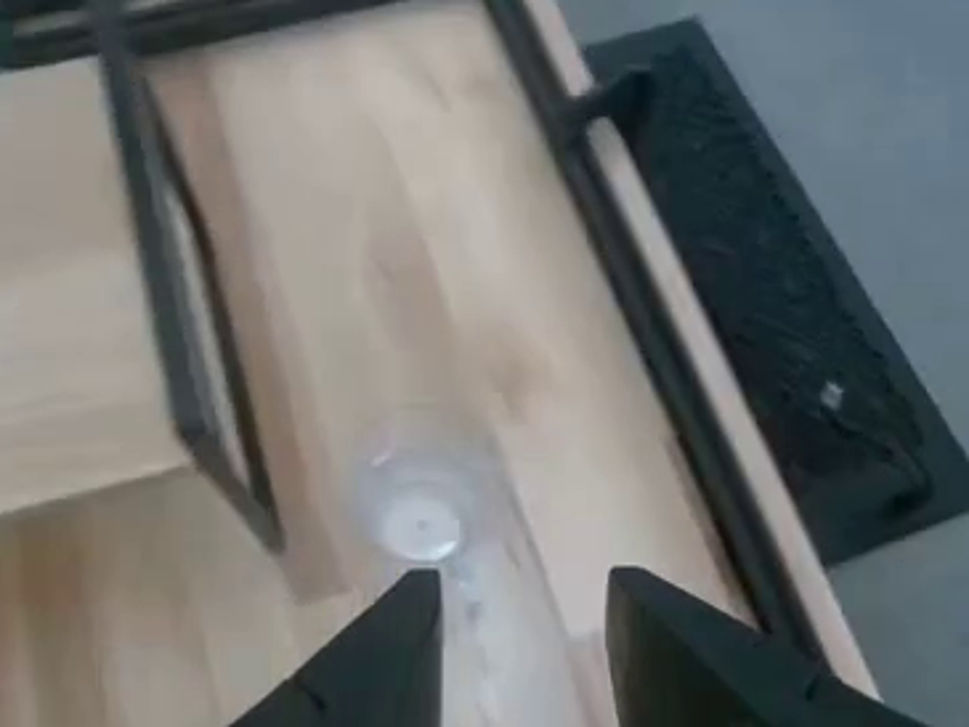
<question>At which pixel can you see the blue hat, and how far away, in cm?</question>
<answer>I can't answer that: there isn't a blue hat in the photo.</answer>
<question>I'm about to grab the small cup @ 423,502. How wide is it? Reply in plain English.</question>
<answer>7.9 centimetres</answer>
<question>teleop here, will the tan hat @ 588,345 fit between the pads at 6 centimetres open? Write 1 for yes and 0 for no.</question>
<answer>I can't spot any tan hat.</answer>
